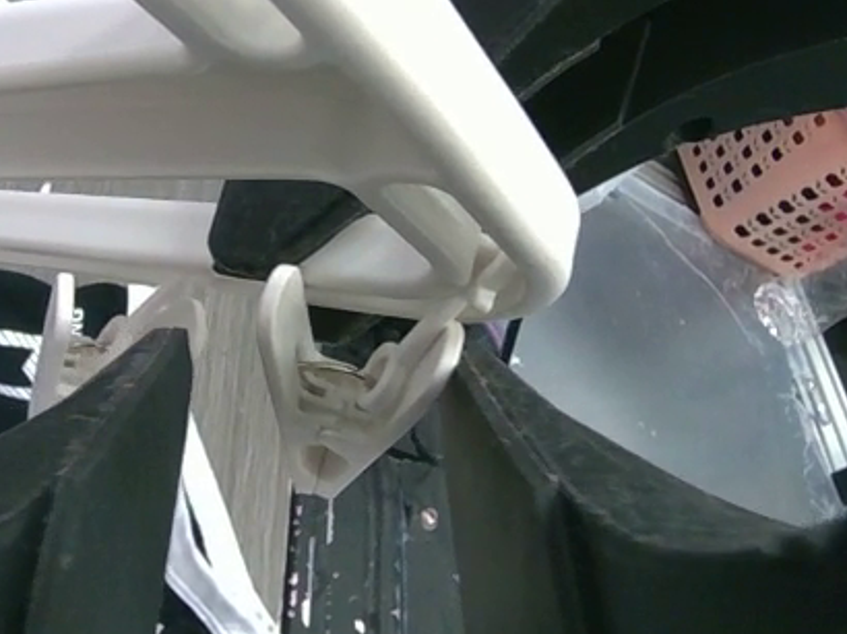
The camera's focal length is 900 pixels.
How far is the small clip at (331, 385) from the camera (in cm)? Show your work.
Real size ≈ 2.5 cm
Opposite edges: (265, 371), (427, 407)
Size in pixels = √((427 − 265)² + (407 − 371)²) = 166 px
Depth = focal length × real size / size in pixels = 900 × 2.5 / 166 = 13.6 cm
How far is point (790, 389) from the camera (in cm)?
79.4
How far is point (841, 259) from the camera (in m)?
0.84
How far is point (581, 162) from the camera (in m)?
0.15
